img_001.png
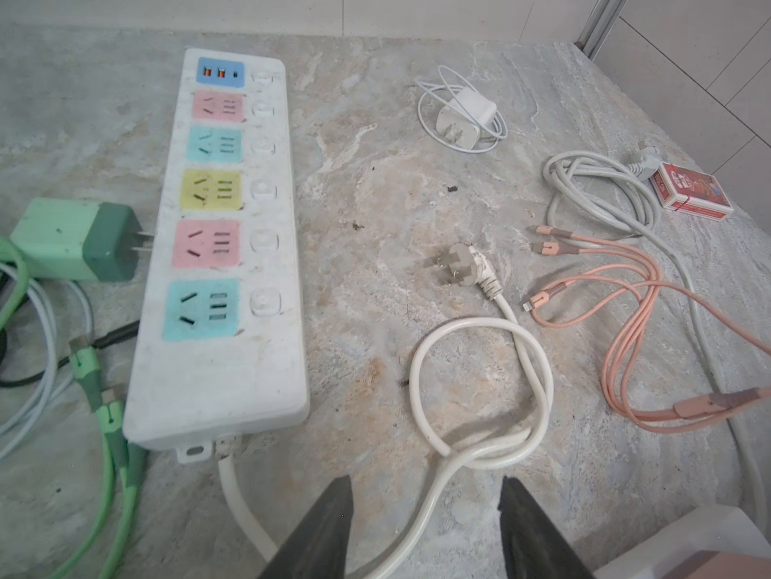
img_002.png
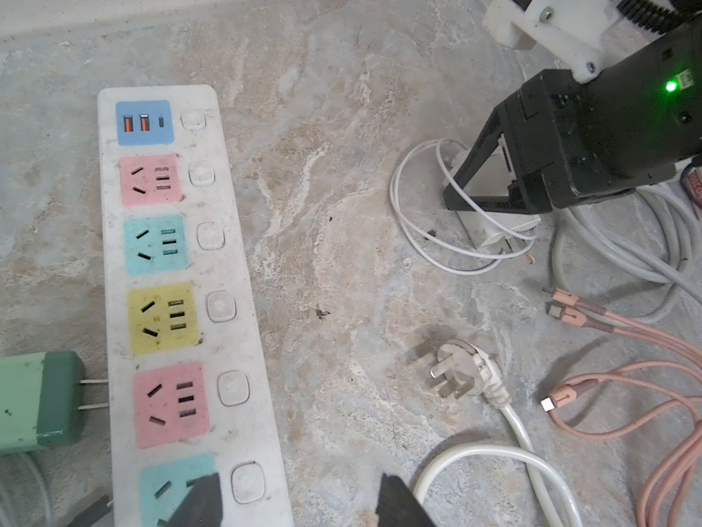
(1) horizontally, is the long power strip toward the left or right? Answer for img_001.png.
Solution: Left
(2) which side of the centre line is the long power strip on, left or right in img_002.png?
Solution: Left
